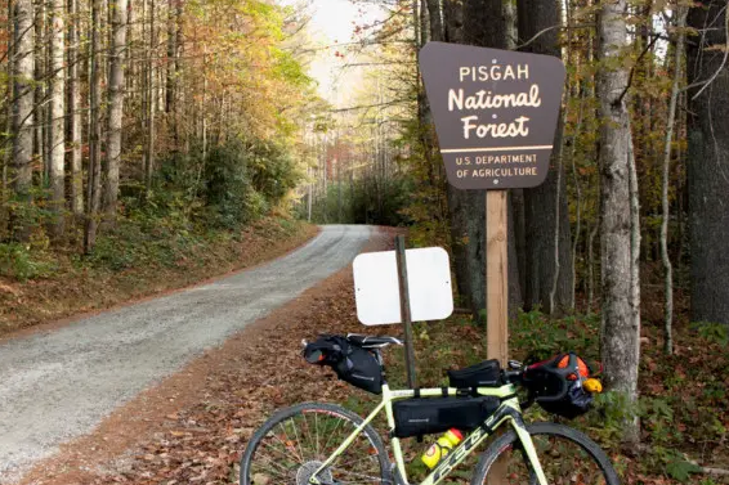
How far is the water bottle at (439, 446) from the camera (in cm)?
427.3
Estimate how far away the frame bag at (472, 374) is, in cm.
418.0
